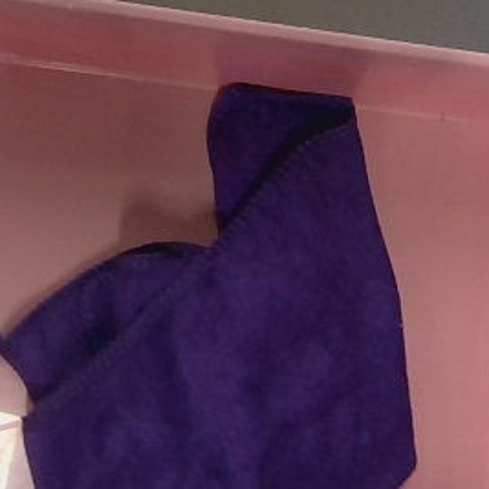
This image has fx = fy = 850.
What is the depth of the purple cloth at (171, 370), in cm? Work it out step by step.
Real span ≈ 16.6 cm
Opposite edges: (26, 448), (387, 257)
Span in pixels = √((387 - 26)² + (448 - 257)²) = 408 px
Distance from the camera = focal length × real span / span in pixels = 850 × 16.6 / 408 = 34.6 cm
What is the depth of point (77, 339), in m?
0.341
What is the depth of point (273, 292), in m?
0.340
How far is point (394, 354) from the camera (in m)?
0.359
